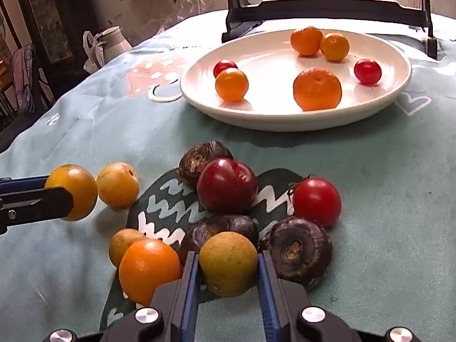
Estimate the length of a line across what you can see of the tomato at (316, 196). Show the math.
True span ~ 2.8 cm
Edge pixels: (306, 220), (324, 178)
Span in pixels = sqrt((324 - 306)**2 + (220 - 178)**2) = 46 px
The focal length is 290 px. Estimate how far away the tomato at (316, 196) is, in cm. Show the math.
Distance = focal length * true span / span in pixels = 290 * 2.8 / 46 = 17.7 cm
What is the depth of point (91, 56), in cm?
106.1
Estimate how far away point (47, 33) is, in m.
1.33
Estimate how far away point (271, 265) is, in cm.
10.8
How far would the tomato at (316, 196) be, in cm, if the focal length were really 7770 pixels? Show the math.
Distance = focal length * true span / span in pixels = 7770 * 2.8 / 46 = 473.0 cm
